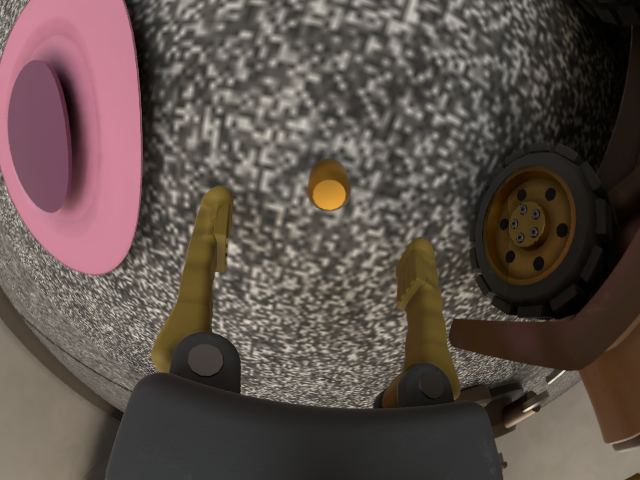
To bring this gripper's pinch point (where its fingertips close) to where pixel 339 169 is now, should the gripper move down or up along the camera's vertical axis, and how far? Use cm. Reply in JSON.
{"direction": "up", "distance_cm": 3.2}

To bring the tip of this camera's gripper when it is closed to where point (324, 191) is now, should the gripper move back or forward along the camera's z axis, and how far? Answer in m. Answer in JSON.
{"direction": "back", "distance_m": 0.022}

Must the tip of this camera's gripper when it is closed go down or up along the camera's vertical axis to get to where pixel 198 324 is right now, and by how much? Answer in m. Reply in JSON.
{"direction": "down", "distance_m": 0.028}

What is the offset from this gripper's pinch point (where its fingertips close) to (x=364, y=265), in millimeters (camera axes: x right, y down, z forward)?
(32, 23, 40)

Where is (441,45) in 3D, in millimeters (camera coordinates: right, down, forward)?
(67, -107, 90)

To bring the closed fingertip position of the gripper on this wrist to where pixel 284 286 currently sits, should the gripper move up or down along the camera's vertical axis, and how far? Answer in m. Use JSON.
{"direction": "down", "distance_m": 0.042}

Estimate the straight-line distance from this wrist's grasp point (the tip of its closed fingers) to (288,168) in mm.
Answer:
42

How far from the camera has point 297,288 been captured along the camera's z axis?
0.625 feet

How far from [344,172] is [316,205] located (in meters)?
0.02

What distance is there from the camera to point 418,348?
7.9cm

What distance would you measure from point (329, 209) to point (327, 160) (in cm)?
3.0

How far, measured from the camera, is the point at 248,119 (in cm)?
11.9

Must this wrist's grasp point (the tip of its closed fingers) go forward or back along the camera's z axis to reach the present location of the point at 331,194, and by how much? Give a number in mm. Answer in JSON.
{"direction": "back", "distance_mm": 21}

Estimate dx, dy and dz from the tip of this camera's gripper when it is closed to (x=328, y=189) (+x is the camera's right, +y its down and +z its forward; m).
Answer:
(0.003, -0.020, -0.022)

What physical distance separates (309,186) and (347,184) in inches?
0.73

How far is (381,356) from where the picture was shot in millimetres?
255

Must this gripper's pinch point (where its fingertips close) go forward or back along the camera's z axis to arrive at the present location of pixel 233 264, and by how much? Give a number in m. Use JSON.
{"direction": "forward", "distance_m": 0.042}

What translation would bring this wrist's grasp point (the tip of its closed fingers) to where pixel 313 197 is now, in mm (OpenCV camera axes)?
(-4, -16, -20)

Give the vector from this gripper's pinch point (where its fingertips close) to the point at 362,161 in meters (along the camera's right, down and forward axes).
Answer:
(0.023, -0.041, -0.003)

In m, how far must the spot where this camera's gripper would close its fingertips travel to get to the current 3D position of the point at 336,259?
0.04
